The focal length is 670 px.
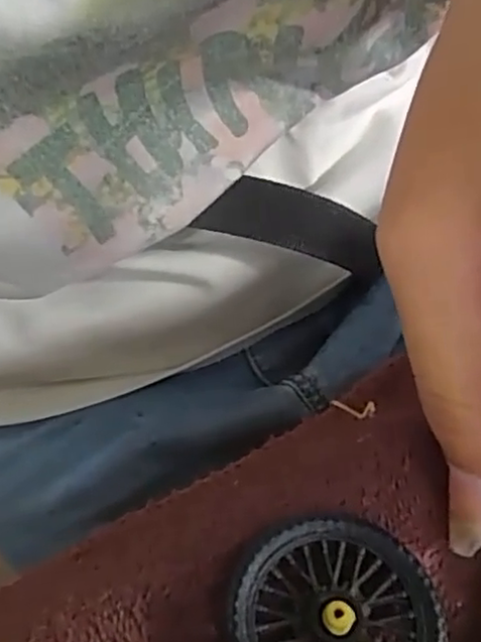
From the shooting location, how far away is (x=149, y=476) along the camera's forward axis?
0.288 meters

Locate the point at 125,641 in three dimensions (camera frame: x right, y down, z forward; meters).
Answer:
(-0.022, 0.060, 0.123)

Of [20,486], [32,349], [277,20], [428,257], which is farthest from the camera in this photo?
[20,486]

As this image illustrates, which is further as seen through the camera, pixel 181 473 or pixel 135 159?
pixel 181 473

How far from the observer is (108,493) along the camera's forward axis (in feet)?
0.956

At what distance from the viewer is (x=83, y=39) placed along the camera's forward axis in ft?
0.618

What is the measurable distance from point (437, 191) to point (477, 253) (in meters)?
0.012

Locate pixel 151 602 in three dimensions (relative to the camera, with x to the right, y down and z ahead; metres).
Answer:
(-0.017, 0.055, 0.127)

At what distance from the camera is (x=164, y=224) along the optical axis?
23.5 centimetres

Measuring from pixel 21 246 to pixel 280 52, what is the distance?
10.9 cm

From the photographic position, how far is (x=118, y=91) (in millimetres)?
224

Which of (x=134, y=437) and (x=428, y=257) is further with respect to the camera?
(x=134, y=437)

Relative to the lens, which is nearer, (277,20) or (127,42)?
(127,42)

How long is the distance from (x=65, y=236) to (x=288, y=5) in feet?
0.333

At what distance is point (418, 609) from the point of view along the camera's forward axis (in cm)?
11.8

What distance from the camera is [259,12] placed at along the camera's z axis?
0.219 m

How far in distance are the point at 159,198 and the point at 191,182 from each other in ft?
0.043

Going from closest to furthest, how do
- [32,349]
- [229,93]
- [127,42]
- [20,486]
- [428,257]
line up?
1. [428,257]
2. [127,42]
3. [229,93]
4. [32,349]
5. [20,486]

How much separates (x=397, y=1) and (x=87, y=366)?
185mm

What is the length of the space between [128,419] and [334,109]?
0.157 metres

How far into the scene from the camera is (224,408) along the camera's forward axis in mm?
287

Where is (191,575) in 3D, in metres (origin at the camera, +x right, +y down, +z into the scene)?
(-0.010, 0.051, 0.130)

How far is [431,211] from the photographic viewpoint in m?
0.113
